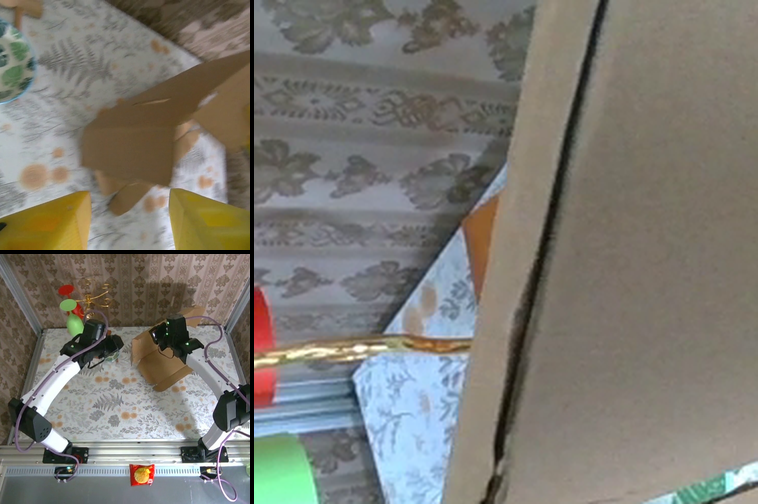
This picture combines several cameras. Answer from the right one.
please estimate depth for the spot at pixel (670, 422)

The spot at pixel (670, 422) has a depth from the camera of 145 mm.

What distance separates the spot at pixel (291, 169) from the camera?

From the lens, the spot at pixel (291, 169) is about 531 mm away.

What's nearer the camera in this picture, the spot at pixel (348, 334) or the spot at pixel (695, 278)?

Measured from the camera, the closer of the spot at pixel (348, 334) and the spot at pixel (695, 278) is the spot at pixel (695, 278).

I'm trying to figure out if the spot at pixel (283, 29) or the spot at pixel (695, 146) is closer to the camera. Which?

Depth-wise, of the spot at pixel (283, 29) and the spot at pixel (695, 146), the nearer is the spot at pixel (695, 146).

